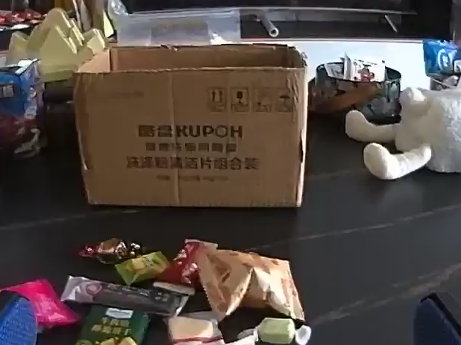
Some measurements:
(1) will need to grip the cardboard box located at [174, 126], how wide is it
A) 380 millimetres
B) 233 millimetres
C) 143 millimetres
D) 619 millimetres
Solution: B
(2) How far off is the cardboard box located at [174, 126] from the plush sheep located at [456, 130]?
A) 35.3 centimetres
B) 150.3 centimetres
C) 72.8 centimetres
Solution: A
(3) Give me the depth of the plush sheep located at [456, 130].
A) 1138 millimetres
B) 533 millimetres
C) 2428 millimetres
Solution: B
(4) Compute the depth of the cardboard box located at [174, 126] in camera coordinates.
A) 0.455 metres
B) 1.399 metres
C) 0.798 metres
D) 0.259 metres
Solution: A
